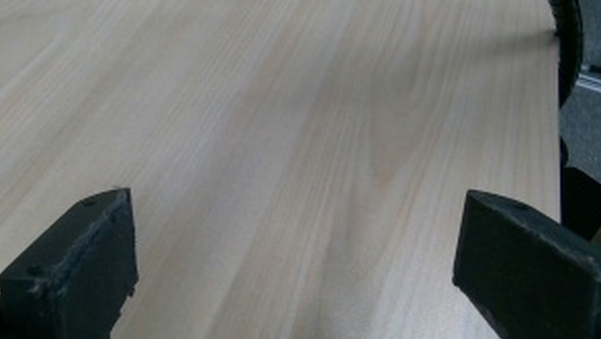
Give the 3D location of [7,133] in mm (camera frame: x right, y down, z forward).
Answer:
(-116, -14, 165)

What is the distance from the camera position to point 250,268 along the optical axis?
0.490 ft

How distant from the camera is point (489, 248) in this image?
3.57 inches

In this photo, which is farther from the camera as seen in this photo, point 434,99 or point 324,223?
point 434,99

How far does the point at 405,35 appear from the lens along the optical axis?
0.236 metres

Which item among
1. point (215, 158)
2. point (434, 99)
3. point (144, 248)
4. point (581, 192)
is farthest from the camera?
point (581, 192)

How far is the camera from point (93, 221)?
0.253 feet

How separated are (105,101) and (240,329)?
0.111 m

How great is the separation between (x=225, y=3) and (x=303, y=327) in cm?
16.9

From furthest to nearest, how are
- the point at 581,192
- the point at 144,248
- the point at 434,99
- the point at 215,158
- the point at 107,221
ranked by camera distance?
the point at 581,192 > the point at 434,99 > the point at 215,158 > the point at 144,248 > the point at 107,221

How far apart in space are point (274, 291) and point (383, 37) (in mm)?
146

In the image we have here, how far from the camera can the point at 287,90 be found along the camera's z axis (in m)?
0.200

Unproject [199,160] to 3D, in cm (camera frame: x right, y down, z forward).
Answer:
(-4.0, -0.4, 17.1)

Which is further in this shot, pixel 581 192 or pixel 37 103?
pixel 581 192

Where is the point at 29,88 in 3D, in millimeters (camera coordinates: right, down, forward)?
(-115, -34, 179)

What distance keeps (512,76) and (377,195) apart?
0.349 feet

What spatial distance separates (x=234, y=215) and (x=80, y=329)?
9.4 centimetres

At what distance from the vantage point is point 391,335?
0.144 metres

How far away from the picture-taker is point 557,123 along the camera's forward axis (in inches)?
8.41

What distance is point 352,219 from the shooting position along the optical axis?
0.167 m

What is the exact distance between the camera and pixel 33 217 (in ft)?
0.482

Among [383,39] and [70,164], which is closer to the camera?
[70,164]
